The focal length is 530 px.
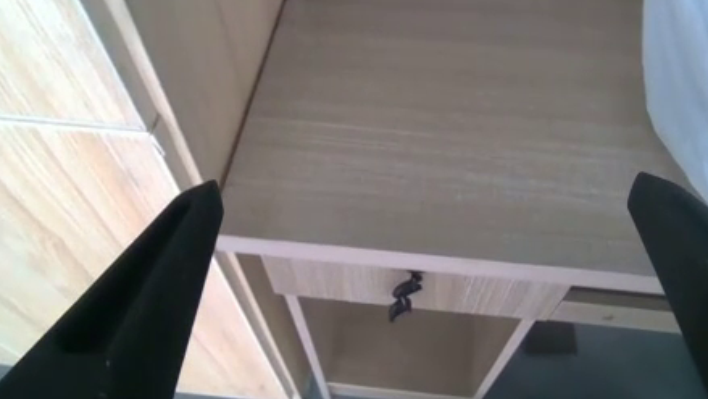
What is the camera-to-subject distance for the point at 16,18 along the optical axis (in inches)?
11.67

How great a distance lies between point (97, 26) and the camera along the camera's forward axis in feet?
0.977

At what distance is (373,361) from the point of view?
97.6 cm

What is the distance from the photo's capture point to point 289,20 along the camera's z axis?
23.79 inches

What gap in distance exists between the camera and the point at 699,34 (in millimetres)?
425

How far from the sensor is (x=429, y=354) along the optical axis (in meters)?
0.982

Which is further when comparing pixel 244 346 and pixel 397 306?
pixel 244 346

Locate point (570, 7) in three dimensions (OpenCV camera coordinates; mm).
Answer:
(253, -223, 617)

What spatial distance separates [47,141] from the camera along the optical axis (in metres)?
0.386

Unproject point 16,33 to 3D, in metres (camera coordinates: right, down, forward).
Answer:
(-0.187, -0.092, 0.305)

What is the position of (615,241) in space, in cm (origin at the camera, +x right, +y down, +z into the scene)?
(21.9, 3.6, 43.5)

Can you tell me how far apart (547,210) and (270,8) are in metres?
0.355

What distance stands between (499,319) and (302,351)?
1.179 feet

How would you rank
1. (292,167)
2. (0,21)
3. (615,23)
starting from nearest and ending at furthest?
(0,21) < (292,167) < (615,23)

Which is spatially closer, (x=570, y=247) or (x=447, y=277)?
(x=570, y=247)

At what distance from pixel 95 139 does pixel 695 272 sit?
37.3 centimetres

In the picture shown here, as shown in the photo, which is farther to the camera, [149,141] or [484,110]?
[484,110]

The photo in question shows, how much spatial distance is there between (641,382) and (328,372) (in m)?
0.652

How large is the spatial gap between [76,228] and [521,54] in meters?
0.476

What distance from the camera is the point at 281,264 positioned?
51.3 cm

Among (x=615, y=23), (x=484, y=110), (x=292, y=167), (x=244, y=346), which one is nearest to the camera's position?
(x=292, y=167)

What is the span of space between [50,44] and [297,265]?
278 millimetres

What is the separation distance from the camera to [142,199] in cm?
43.6
